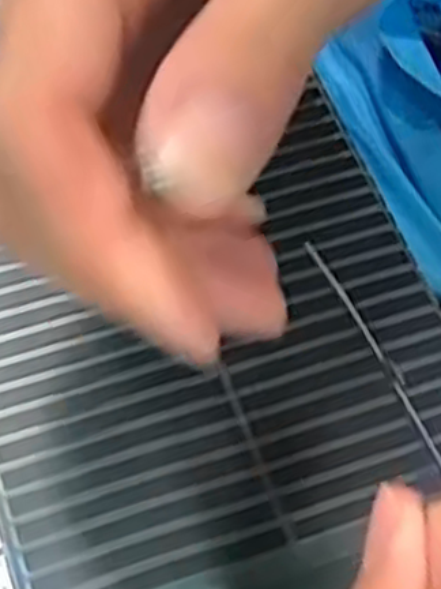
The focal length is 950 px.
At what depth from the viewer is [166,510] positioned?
23.3 centimetres

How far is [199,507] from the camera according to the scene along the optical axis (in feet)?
0.770

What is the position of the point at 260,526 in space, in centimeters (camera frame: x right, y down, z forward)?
(0.9, 5.6, 23.5)

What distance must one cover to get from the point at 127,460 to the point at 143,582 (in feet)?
0.095

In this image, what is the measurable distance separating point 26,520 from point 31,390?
32 mm

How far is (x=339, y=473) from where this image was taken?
0.801 ft

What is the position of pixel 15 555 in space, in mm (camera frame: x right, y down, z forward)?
(-48, 61, 223)

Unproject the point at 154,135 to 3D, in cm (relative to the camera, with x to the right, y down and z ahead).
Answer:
(-1.0, -2.3, 13.7)

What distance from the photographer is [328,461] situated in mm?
245

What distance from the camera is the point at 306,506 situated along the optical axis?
240 millimetres

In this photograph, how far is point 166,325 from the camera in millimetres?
150

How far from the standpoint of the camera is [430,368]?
291 millimetres

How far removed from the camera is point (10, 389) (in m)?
0.239

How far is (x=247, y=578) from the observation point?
0.750 feet
